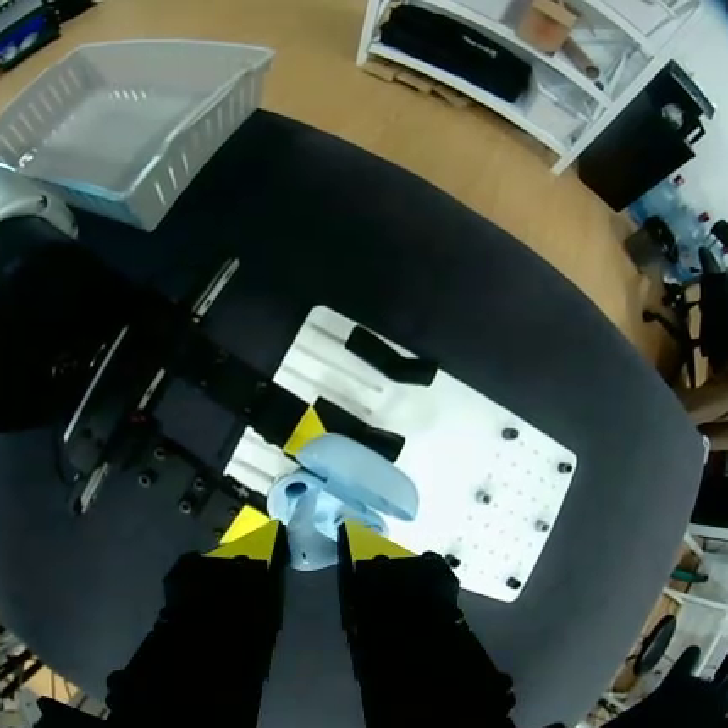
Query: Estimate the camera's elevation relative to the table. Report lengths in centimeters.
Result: 27.5
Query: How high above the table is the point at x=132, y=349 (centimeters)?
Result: 14.5
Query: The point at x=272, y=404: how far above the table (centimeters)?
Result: 14.0
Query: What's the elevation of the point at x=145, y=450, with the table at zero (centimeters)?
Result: 13.5
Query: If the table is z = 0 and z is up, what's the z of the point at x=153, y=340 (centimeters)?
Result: 14.4
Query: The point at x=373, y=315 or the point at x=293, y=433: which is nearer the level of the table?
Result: point at x=373, y=315
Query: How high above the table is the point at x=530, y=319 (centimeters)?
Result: 0.0
